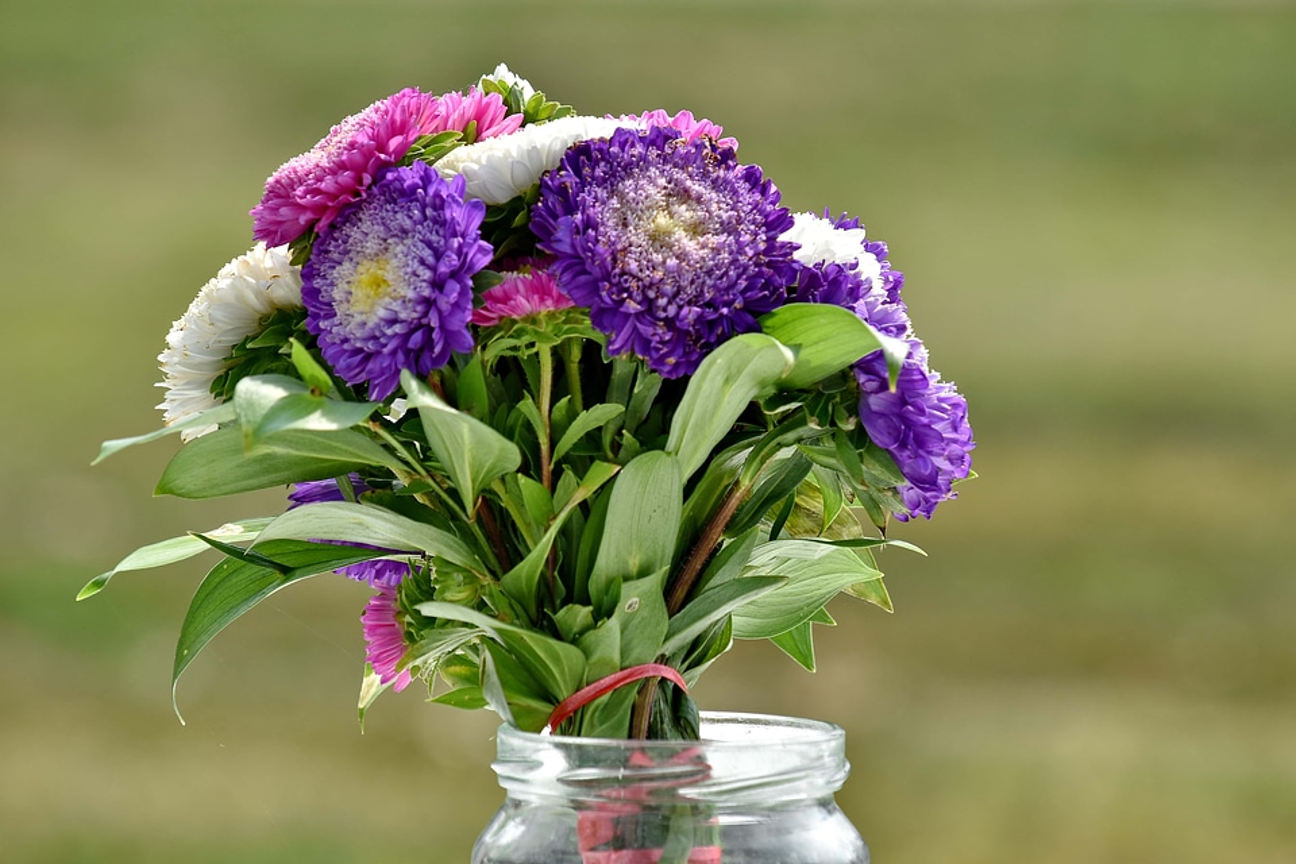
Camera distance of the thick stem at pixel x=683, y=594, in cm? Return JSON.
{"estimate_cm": 50}
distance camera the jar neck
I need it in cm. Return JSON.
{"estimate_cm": 48}
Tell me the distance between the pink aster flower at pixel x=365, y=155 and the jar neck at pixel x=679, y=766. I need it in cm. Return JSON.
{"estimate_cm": 16}
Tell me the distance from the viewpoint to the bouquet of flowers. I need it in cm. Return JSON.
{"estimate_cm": 50}
